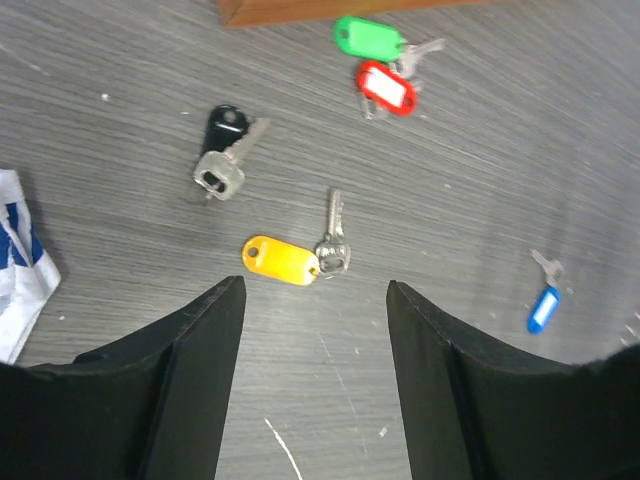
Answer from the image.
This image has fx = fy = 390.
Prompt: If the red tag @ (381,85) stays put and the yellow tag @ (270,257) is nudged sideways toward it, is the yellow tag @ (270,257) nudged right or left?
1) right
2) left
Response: 1

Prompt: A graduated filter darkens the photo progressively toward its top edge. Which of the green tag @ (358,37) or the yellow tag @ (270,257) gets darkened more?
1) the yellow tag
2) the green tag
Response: 2

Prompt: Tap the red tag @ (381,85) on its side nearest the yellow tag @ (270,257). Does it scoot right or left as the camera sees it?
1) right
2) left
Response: 1

